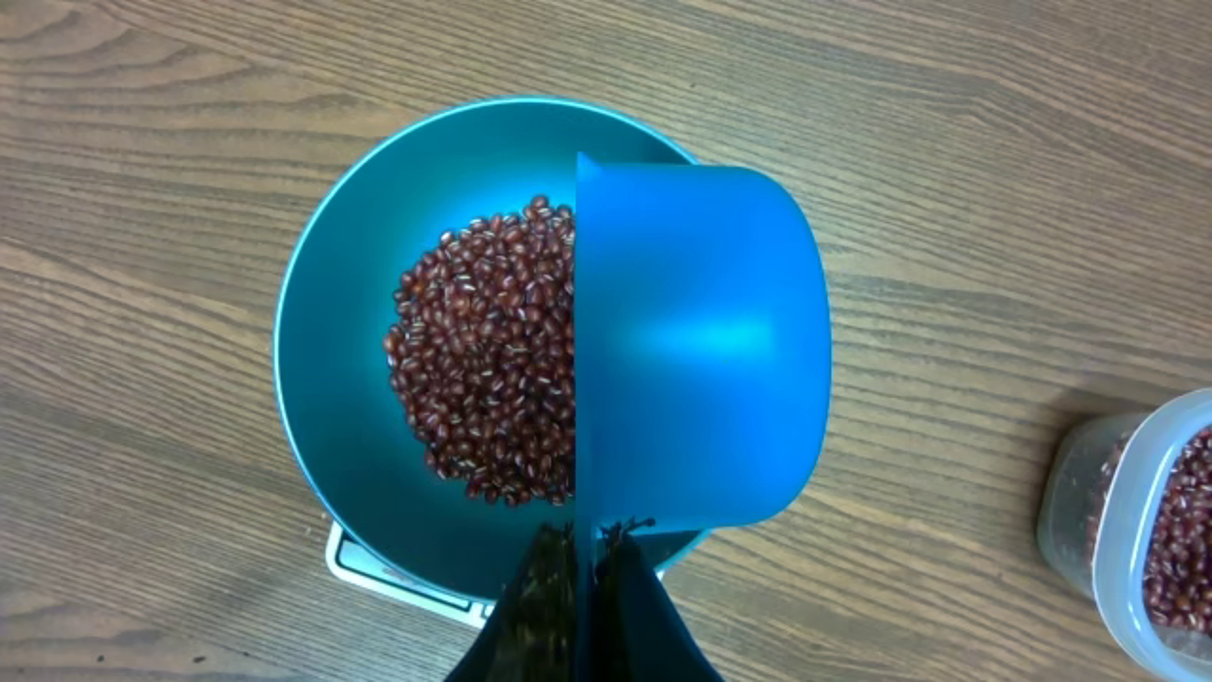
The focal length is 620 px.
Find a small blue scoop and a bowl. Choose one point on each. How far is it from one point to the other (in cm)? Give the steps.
Small blue scoop: pixel (712, 482), depth ≈ 9.5 cm
Bowl: pixel (485, 154), depth ≈ 22.8 cm
Difference in the image plane ≈ 10.8 cm
Depth difference = 22.8 - 9.5 = 13.3 cm
Straight-line distance = √(difference in the image plane² + depth difference²) = √(10.8² + 13.3²) = 17.1 cm
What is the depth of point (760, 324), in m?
0.094
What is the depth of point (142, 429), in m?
0.303
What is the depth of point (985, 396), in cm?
30.0
